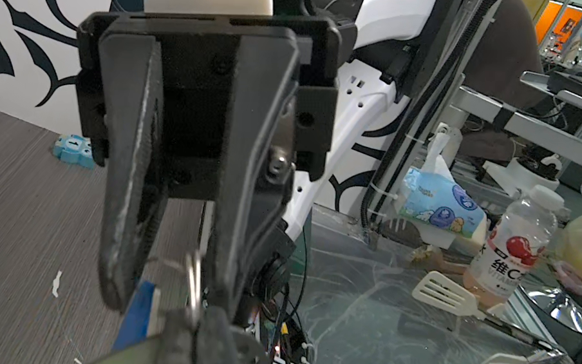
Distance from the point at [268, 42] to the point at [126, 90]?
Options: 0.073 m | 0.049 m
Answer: 0.049 m
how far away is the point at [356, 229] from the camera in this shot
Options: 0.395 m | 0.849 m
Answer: 0.849 m
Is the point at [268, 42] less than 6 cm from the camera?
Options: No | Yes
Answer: No
